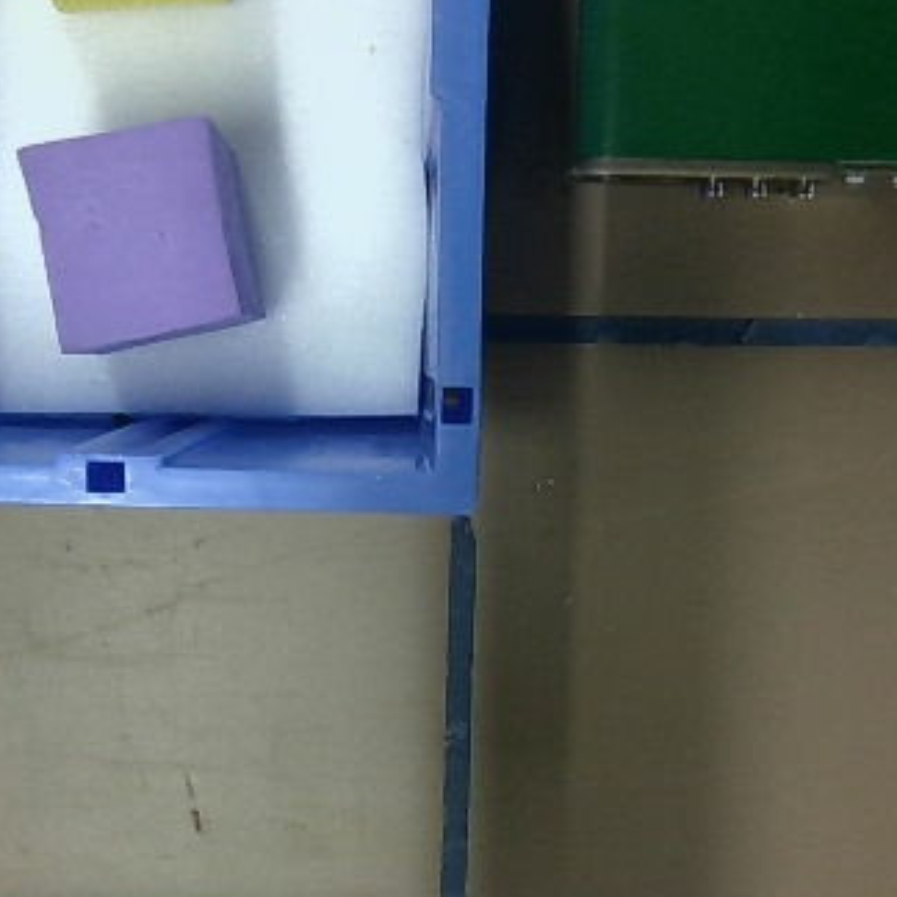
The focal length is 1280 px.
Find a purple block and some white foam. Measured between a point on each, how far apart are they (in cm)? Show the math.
Purple block: at (145, 278), depth ~ 37.6 cm
White foam: at (305, 70), depth ~ 40.5 cm
Gap in the image plane ~ 8.4 cm
Depth gap = 40.5 - 37.6 = 2.9 cm
Total distance = sqrt(gap in the image plane**2 + depth gap**2) = sqrt(8.4**2 + 2.9**2) = 8.9 cm
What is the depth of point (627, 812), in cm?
48.3
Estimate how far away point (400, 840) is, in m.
0.485
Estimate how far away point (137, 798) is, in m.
0.486
